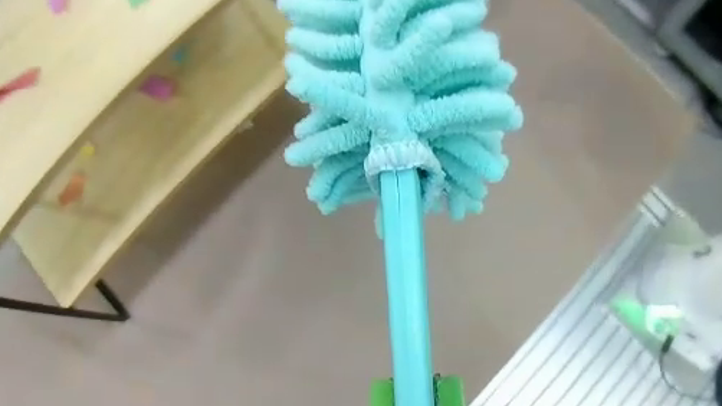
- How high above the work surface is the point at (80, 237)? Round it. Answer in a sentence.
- It's 16 centimetres up.
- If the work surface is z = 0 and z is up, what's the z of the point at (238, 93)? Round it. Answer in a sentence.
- It's 16 centimetres up.
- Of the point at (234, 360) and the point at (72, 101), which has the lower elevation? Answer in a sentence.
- It's the point at (234, 360).
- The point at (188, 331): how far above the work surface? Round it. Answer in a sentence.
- It's 0 centimetres up.
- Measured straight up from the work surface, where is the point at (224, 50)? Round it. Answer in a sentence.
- It's 16 centimetres up.
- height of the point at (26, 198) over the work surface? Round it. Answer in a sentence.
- It's 34 centimetres up.
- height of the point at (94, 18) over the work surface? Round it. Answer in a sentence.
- It's 35 centimetres up.
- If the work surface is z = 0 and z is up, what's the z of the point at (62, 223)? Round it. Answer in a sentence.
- Its height is 16 centimetres.
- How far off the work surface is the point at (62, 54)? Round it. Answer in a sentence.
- Its height is 35 centimetres.
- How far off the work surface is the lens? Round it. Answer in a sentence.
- It's 66 centimetres up.
